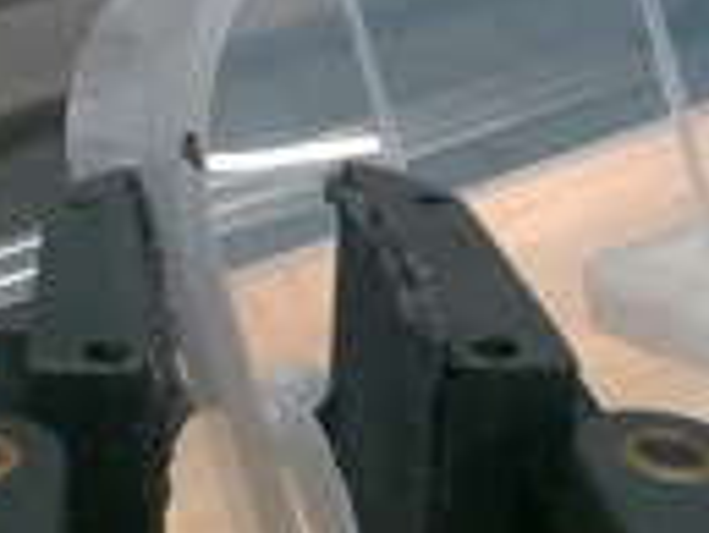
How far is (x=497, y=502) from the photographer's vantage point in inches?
3.45

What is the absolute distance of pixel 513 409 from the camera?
85 mm

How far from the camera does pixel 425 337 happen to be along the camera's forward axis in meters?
0.088

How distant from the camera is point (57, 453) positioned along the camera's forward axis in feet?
0.242

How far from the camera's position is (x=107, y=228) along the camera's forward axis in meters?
0.111

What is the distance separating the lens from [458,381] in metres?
0.084

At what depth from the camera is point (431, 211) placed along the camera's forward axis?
0.115m

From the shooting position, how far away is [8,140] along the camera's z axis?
1.343 m
